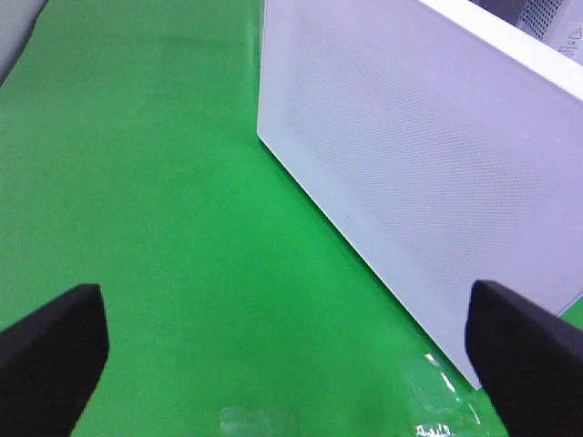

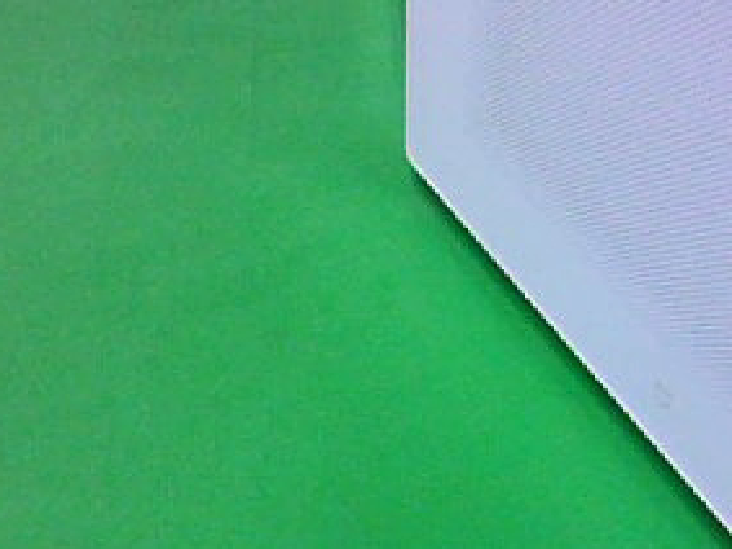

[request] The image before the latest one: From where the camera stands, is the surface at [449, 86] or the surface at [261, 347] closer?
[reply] The surface at [449, 86]
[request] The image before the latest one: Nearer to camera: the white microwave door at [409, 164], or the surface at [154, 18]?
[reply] The white microwave door at [409, 164]
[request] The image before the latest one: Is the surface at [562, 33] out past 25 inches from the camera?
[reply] No
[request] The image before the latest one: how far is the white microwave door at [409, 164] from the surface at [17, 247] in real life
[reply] 14.0 inches
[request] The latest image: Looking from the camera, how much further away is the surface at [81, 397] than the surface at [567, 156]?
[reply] 2.5 inches
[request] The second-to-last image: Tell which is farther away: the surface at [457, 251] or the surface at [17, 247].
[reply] The surface at [17, 247]
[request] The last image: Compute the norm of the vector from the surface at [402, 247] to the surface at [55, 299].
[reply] 5.4 inches
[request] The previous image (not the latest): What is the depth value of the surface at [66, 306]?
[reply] 4.0 inches
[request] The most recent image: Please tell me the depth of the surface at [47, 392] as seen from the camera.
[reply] 18.9 inches
